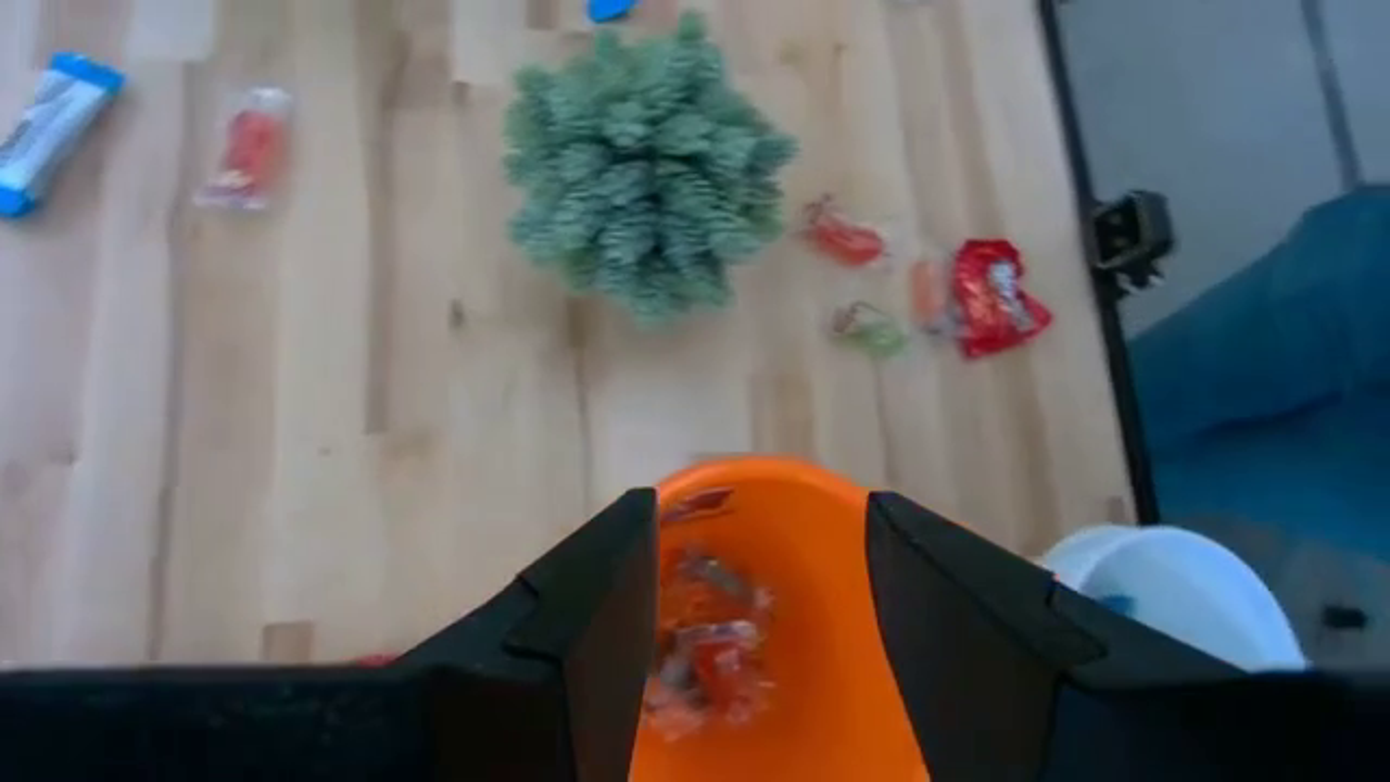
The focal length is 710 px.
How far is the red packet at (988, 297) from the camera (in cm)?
48.6
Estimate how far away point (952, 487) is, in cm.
45.5
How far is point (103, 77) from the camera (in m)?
0.375
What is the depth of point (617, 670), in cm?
7.4
